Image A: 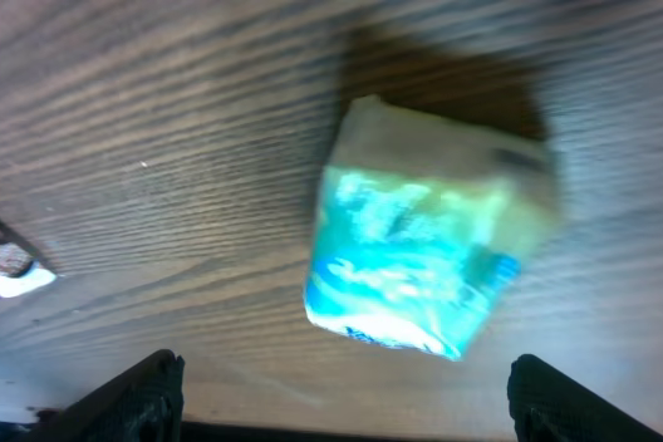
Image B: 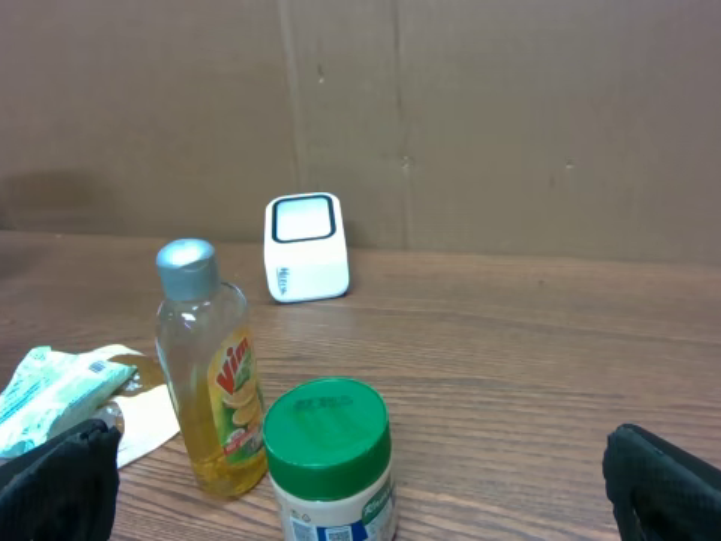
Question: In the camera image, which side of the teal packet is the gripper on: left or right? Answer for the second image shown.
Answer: Right

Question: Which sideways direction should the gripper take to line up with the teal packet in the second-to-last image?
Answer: Right

